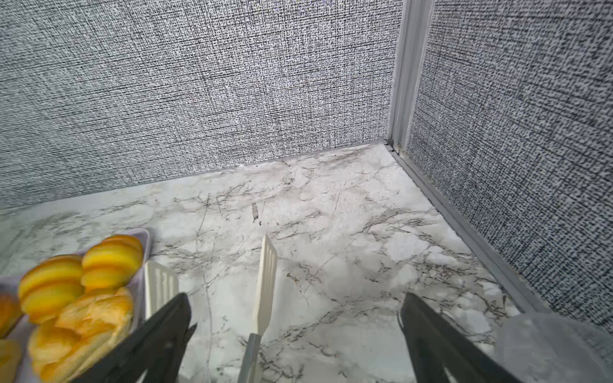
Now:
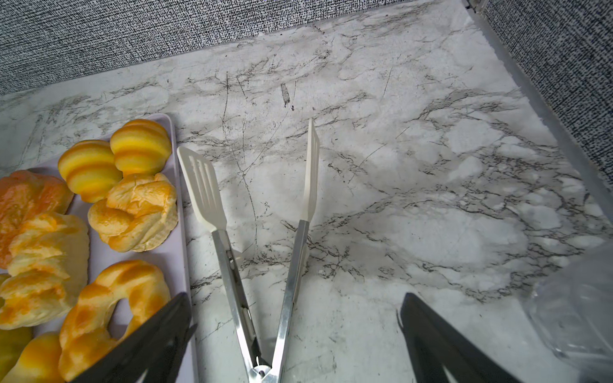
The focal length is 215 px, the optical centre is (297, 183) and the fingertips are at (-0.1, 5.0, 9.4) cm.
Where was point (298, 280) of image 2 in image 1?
out of view
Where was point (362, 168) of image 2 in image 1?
[317, 278]
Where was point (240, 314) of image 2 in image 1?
out of view
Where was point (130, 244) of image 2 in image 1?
[65, 372]
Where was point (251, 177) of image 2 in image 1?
[214, 289]
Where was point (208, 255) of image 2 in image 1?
out of view
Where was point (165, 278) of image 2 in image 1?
out of view
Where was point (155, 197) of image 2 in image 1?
[110, 313]
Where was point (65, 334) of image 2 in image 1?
out of view
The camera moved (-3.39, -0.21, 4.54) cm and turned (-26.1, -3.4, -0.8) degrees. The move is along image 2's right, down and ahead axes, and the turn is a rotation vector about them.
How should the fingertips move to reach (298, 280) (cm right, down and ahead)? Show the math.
Match in image 1: out of view, so can't triangulate
Depth by eye ≈ 18.9 cm
Right of the camera ≈ 0.0 cm
Down from the camera ≈ 8.0 cm
Offset = (right, down, depth) − fingertips = (0.0, 8.0, 18.9) − (-0.1, 5.0, 9.4) = (0.1, 3.0, 9.5) cm
Would closing now pinch that exact spot? no
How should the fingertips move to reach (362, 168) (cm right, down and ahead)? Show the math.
Match in image 1: (317, 278)
Lens distortion: small
With the camera's turn undone = (317, 278) rotated by (26.1, 3.4, 0.8) degrees = (327, 175)
Parallax in x = 327 − 362 = -35 px
Pixels from centre = 327 − 297 = 30 px
Depth = (focal length × move right − pixels from centre × move ahead) ÷ parallax = (215 × (-3.39) − 30 × 4.54) ÷ (-35) = (-728.85 − 136.2) ÷ (-35) = -865.05 ÷ (-35) = 24.7 cm
Right of the camera = (x − centre x) × depth ÷ focal length = (362 − 297) × 24.7 ÷ 215 = 7.5 cm
Down from the camera = (y − centre y) × depth ÷ focal length = (168 − 183) × 24.7 ÷ 215 = -1.7 cm
Offset = (right, down, depth) − fingertips = (7.5, -1.7, 24.7) − (-0.1, 5.0, 9.4) = (7.6, -6.7, 15.3) cm
Would closing now pinch that exact spot? no
